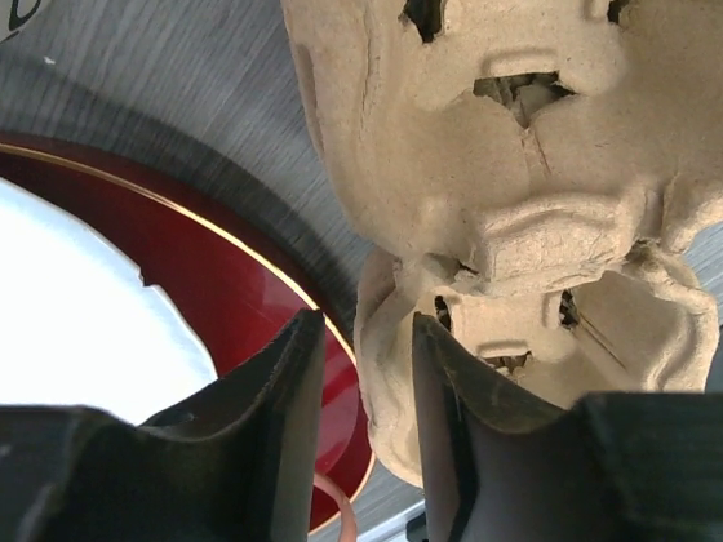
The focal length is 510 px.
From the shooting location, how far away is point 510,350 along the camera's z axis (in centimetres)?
19.6

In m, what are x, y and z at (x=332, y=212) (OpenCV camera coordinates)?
(-0.012, -0.024, 0.204)

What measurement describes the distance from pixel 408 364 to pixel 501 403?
0.266ft

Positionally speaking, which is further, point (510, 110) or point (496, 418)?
point (510, 110)

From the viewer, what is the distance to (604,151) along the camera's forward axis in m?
0.12

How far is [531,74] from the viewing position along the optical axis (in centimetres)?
13.7

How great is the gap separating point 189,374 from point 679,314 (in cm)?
16.9

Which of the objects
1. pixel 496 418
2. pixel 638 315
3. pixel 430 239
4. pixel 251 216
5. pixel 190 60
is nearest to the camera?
pixel 496 418

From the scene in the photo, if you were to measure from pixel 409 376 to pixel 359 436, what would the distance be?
0.12 metres

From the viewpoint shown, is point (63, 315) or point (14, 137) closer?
point (14, 137)

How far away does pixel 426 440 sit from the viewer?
0.11 meters

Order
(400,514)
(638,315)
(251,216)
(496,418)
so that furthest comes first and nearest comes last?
(400,514) > (251,216) > (638,315) > (496,418)

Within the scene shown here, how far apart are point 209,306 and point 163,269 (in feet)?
0.09

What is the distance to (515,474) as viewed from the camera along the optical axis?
1.98 inches

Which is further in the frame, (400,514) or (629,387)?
(400,514)

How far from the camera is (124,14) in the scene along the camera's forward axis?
163 mm

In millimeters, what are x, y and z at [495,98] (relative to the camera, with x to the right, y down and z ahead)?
(37, -47, 136)

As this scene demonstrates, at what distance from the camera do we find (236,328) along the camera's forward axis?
0.22 meters

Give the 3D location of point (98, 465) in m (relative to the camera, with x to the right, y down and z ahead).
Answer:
(-0.018, 0.013, 0.035)

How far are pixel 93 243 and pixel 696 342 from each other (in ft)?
0.60

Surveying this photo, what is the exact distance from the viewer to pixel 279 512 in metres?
0.08

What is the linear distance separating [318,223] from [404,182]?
0.09 metres

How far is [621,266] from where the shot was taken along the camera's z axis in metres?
0.13
